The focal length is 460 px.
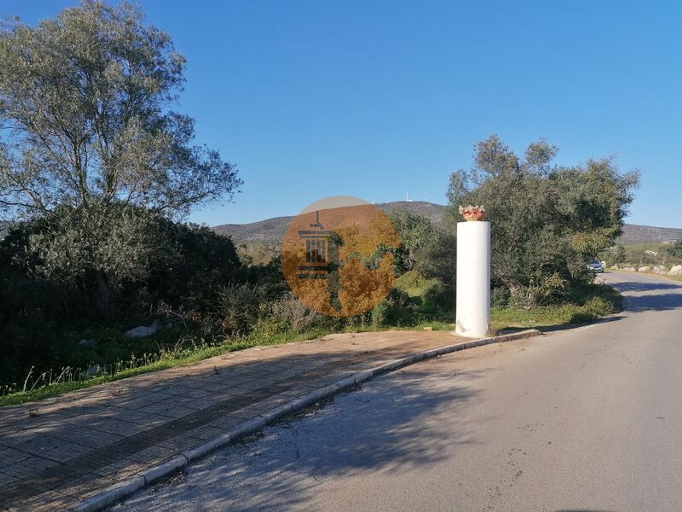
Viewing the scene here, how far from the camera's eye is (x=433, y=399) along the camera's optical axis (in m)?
6.40

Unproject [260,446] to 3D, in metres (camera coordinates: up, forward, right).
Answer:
(-1.94, 4.73, -0.82)

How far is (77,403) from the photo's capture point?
602 centimetres

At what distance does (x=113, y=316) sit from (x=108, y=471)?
10754 mm

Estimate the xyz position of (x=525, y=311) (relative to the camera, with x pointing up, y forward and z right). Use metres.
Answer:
(-2.20, 18.36, 7.32)

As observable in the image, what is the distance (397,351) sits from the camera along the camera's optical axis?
31.1ft

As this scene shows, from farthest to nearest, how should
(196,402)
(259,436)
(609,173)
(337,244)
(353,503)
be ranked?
1. (609,173)
2. (337,244)
3. (196,402)
4. (259,436)
5. (353,503)

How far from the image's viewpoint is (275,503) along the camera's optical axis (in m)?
3.59

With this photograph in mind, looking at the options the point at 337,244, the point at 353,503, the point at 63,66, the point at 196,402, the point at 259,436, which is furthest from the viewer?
the point at 337,244

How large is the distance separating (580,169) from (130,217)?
22.9m

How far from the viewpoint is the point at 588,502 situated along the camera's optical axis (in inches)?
141

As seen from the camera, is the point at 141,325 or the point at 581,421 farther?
the point at 141,325

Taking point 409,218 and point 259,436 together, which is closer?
point 259,436

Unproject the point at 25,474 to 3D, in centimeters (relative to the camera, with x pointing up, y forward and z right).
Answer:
(-186, 395, -269)

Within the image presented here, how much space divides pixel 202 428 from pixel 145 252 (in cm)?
829

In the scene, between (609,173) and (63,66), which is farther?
(609,173)

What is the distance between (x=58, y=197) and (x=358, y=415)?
427 inches

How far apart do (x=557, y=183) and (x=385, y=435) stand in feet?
67.0

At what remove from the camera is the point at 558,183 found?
2209 cm

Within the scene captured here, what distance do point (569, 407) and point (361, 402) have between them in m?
2.72

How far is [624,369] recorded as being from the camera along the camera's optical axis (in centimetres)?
851

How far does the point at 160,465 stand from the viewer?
409 centimetres

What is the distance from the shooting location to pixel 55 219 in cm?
1224
